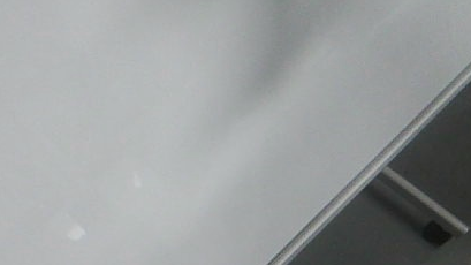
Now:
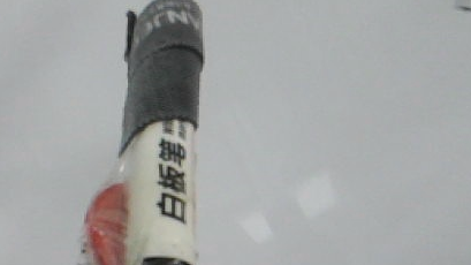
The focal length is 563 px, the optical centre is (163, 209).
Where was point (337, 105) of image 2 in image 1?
[32, 60]
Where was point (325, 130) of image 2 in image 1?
[28, 88]
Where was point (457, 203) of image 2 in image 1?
[183, 138]
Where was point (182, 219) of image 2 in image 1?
moved
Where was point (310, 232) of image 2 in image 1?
[49, 196]
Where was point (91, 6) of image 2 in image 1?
out of view
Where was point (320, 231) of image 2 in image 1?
[60, 193]
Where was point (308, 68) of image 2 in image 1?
out of view
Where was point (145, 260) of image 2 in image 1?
moved
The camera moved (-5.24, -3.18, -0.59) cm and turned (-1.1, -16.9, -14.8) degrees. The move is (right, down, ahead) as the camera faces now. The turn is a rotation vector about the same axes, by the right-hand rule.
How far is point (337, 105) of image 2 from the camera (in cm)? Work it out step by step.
In image 1: (32, 60)
Lens distortion: small
With the camera's turn undone = (32, 60) rotated by (1.1, 16.9, 14.8) degrees = (242, 44)
Parallax in x = 242 - 337 = -95 px
Pixels from centre = 242 - 163 = 79 px
Depth = (focal length × move right - pixels from centre × move ahead) / parallax = (563 × (-5.24) - 79 × (-0.59)) / (-95) = (-2950.12 - (-46.61)) / (-95) = -2903.51 / (-95) = 30.6 cm
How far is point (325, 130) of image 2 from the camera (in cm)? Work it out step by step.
In image 1: (28, 88)
Lens distortion: small
With the camera's turn undone = (28, 88) rotated by (1.1, 16.9, 14.8) degrees = (231, 70)
Parallax in x = 231 - 325 = -94 px
Pixels from centre = 231 - 163 = 68 px
Depth = (focal length × move right - pixels from centre × move ahead) / parallax = (563 × (-5.24) - 68 × (-0.59)) / (-94) = (-2950.12 - (-40.12)) / (-94) = -2910 / (-94) = 31.0 cm
